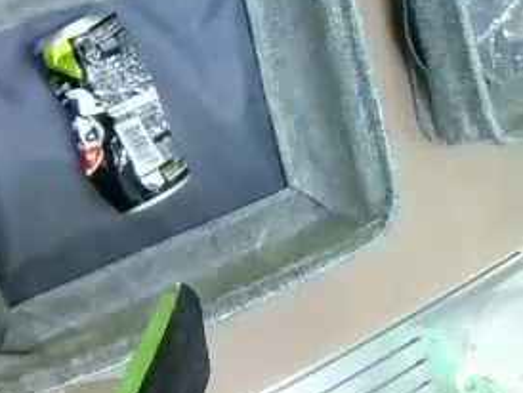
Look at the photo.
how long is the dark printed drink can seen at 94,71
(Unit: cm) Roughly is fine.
close to 11 centimetres

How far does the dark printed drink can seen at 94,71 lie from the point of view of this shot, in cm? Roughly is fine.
The camera is 36 centimetres from the dark printed drink can seen at 94,71.

